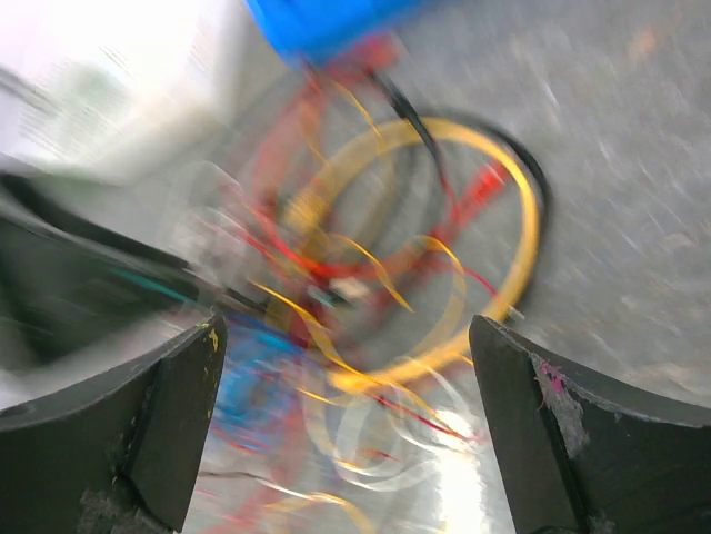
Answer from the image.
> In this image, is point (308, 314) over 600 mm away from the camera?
No
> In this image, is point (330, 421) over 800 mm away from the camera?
No
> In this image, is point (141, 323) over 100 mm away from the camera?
Yes
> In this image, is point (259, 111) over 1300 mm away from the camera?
No
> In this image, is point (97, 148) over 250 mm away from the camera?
Yes
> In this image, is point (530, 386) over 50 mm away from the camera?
Yes
